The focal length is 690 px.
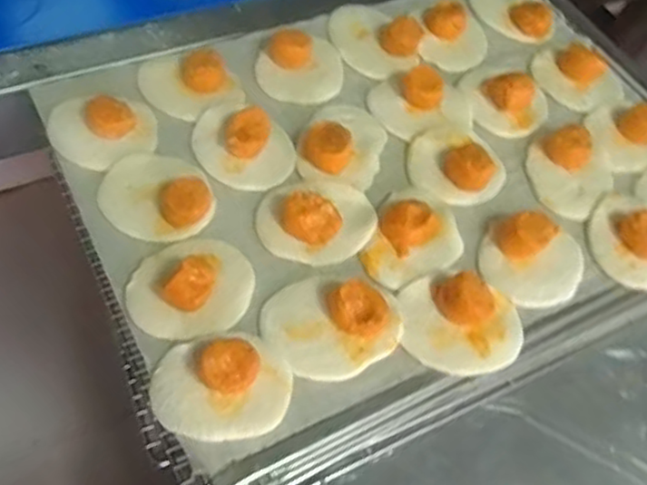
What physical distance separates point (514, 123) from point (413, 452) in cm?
33.8

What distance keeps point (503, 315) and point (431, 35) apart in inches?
12.97

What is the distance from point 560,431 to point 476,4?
46.9 cm

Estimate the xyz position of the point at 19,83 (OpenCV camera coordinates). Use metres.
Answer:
(-0.318, -0.166, 0.682)

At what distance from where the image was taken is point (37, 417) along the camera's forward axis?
126.1 cm

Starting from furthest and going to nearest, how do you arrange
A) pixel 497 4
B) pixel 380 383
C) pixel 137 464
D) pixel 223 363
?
pixel 137 464
pixel 497 4
pixel 380 383
pixel 223 363

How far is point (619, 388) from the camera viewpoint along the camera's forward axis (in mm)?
695

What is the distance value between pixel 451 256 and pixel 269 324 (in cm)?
17.3

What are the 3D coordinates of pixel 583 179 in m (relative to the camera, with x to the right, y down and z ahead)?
(0.243, -0.061, 0.684)

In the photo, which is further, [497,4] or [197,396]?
[497,4]

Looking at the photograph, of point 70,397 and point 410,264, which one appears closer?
point 410,264

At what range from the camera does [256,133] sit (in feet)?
2.02

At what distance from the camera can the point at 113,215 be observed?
0.56m

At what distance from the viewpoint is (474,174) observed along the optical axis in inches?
25.07

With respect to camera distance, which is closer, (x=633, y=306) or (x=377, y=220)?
(x=377, y=220)

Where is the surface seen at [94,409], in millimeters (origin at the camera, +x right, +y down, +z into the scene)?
(-428, 312, 1261)

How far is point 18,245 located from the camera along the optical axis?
142.7 centimetres

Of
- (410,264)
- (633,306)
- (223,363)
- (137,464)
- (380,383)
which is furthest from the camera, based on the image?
(137,464)

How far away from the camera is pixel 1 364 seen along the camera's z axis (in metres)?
1.29

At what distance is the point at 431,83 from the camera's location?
2.262 ft

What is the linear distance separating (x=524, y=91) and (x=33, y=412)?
1047 millimetres

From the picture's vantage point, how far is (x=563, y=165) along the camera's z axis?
2.264ft

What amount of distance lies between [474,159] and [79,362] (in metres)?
0.94
